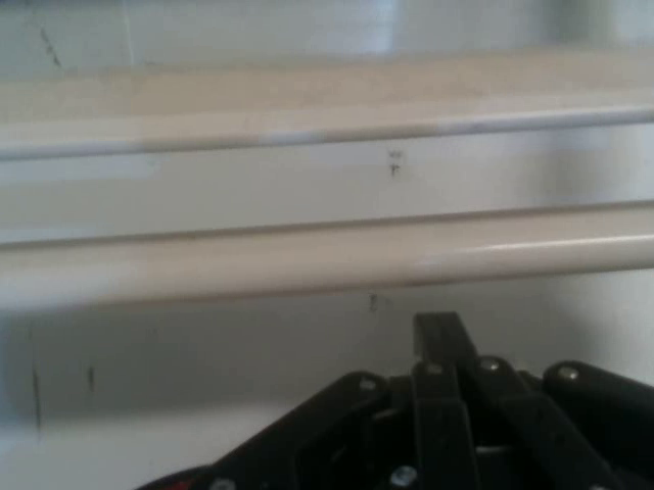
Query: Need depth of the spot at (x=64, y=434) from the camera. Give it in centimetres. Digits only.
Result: 26.6
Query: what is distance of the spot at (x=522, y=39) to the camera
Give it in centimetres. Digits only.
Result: 33.4
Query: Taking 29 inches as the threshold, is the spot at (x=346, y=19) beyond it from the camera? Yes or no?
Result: No.
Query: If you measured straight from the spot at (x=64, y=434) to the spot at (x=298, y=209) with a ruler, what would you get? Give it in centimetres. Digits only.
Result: 14.3
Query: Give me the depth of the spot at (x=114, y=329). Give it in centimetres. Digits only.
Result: 28.0
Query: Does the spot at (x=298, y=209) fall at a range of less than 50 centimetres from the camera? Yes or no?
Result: Yes.
